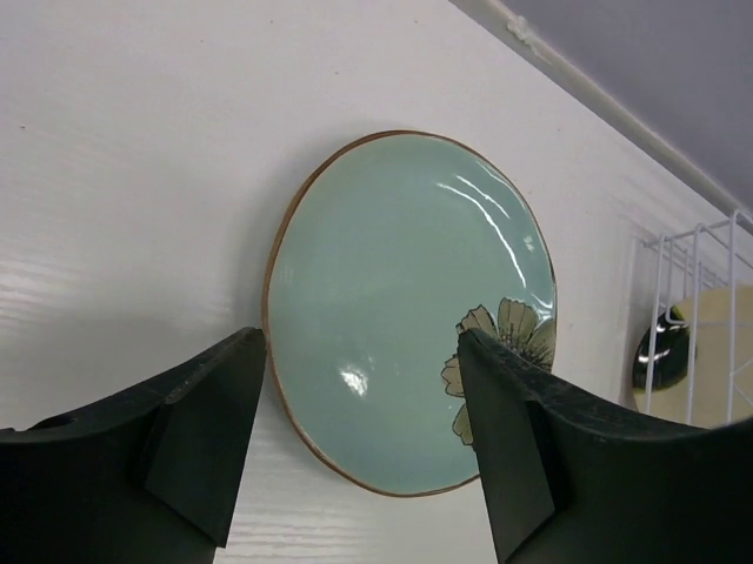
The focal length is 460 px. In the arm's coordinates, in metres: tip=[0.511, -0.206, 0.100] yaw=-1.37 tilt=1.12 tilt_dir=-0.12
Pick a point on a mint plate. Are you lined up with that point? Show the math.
Mint plate: pixel (400, 319)
Where the gripper would land if lowered vertically: (276, 343)
Error right in the picture ≈ 0.071 m
Error up in the picture ≈ 0.013 m
Picture right, in the arm's axes = (cos(yaw), sin(yaw)) = (cos(-1.37), sin(-1.37)) = (0.199, -0.980)
Picture up, in the arm's axes = (-sin(yaw), cos(yaw)) = (0.980, 0.199)
Move = error right × picture right + error up × picture up = 0.071 × (0.199, -0.980) + 0.013 × (0.980, 0.199) = (0.027, -0.067) m
Goal = tip + move = (0.511, -0.206) + (0.027, -0.067) = (0.538, -0.273) m
Length of the move = √(0.027² + (-0.067)²) = 0.072 m
Lined up (within 0.02 m)? 0.072 ≥ 0.02, so no
